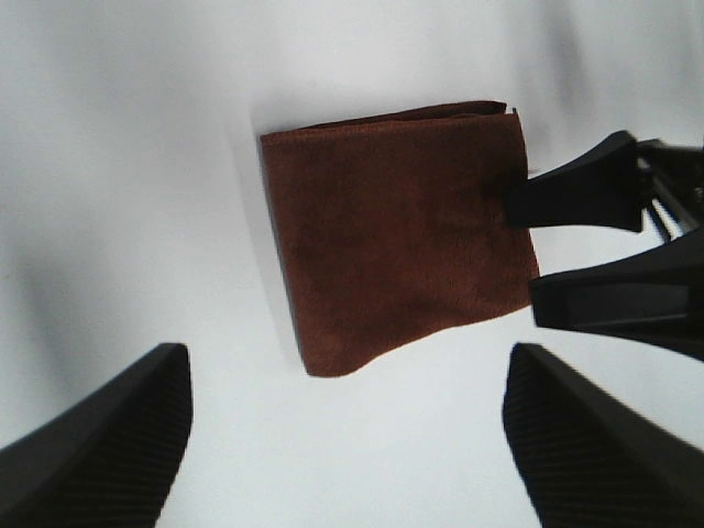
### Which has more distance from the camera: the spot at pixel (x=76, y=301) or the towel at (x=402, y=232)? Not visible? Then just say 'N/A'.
towel at (x=402, y=232)

